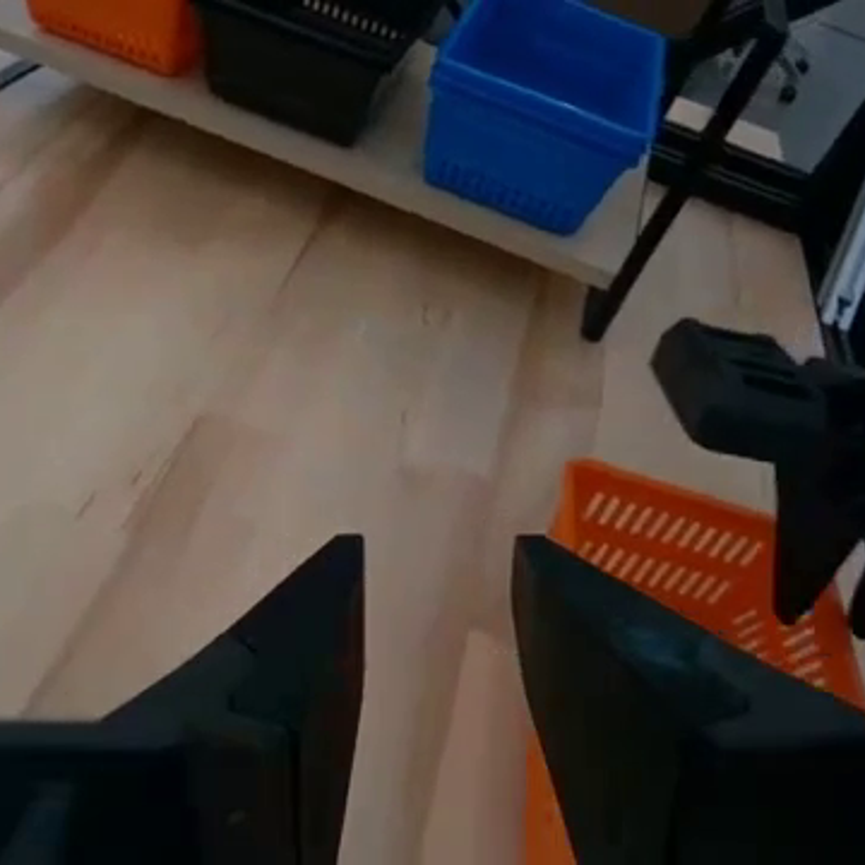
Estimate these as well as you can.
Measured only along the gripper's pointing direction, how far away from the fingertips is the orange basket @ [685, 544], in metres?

0.198 m from the fingertips.

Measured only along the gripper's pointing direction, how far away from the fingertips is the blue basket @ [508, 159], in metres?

0.339 m from the fingertips.

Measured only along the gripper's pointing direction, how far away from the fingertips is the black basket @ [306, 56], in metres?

0.350 m from the fingertips.

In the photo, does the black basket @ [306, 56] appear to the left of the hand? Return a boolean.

True

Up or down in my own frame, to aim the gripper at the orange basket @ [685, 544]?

It's down in the gripper's frame.

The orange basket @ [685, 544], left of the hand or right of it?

The answer is right.

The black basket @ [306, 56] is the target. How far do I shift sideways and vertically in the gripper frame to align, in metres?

It's 0.049 m left and 0.105 m up.

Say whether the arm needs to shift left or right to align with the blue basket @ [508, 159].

Right, as far as I can tell.

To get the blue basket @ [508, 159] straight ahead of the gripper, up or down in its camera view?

Camera frame says up.

